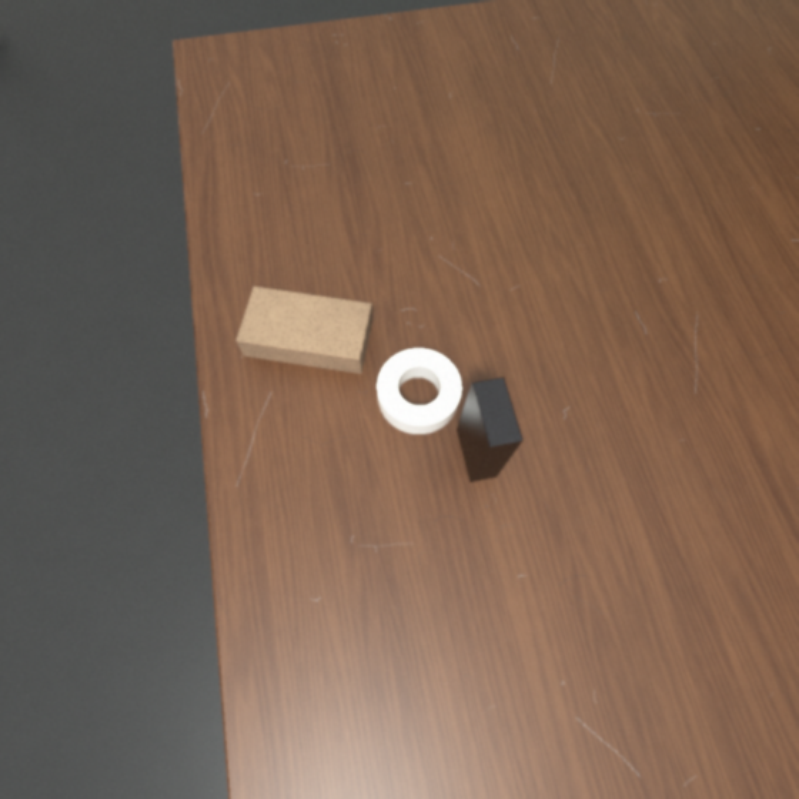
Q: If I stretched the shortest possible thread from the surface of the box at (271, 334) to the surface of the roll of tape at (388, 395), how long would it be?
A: Roughly 1.7 centimetres
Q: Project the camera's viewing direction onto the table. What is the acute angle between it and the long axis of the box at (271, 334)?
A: Roughly 82 degrees
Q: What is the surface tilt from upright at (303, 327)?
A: Roughly 90 degrees
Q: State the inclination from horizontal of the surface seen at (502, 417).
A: Roughly 0 degrees
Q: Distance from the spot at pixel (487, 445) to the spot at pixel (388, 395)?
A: Roughly 10.0 centimetres
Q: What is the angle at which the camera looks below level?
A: Roughly 67 degrees
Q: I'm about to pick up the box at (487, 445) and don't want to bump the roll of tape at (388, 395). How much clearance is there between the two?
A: Roughly 0.8 centimetres
